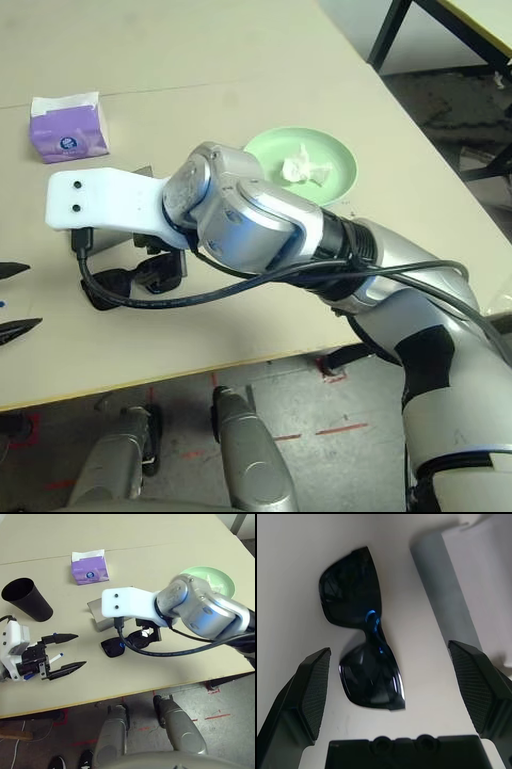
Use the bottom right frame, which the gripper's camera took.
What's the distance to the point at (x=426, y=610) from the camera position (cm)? I'd estimate 20.9 centimetres.
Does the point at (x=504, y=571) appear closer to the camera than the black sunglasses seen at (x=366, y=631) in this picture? No
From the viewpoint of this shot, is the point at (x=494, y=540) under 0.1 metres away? No
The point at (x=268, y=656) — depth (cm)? About 17.3 centimetres.
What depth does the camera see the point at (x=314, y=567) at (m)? Approximately 0.181 metres.
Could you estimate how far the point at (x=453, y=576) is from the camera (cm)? 18.7 centimetres from the camera.
